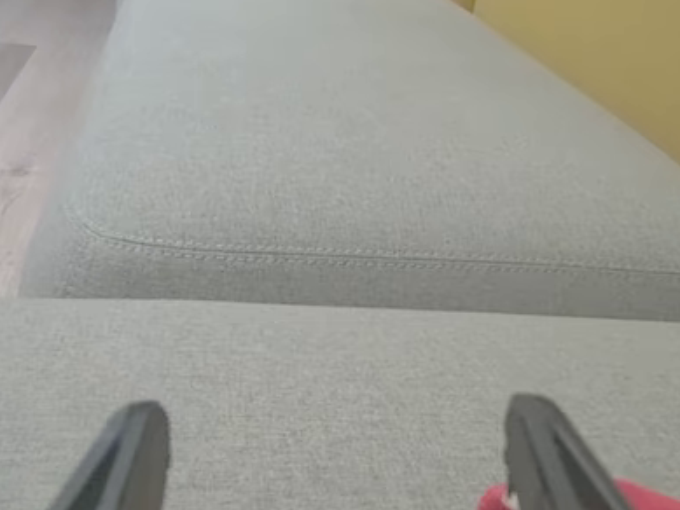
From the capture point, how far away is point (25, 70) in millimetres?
2080

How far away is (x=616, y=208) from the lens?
63.6 centimetres

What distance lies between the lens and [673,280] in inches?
23.68

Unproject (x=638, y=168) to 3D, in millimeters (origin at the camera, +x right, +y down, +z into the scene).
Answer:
(249, -71, 725)

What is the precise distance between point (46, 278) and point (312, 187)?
0.615 ft

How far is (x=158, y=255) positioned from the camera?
21.13 inches

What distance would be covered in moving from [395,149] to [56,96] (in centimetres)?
145.0

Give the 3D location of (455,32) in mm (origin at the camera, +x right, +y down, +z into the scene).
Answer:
(147, -281, 1125)

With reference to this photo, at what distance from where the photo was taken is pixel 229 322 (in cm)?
39.0

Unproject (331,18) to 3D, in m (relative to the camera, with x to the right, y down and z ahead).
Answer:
(-0.011, -0.283, 1.065)

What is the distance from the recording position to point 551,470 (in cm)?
9.0

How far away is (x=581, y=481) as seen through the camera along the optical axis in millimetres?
88

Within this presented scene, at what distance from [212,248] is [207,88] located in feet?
0.818

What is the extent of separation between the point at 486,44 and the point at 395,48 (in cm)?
19.4

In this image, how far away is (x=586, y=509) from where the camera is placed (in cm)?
8.5

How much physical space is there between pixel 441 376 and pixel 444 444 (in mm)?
54

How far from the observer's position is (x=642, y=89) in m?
0.964

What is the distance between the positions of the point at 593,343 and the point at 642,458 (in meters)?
0.101
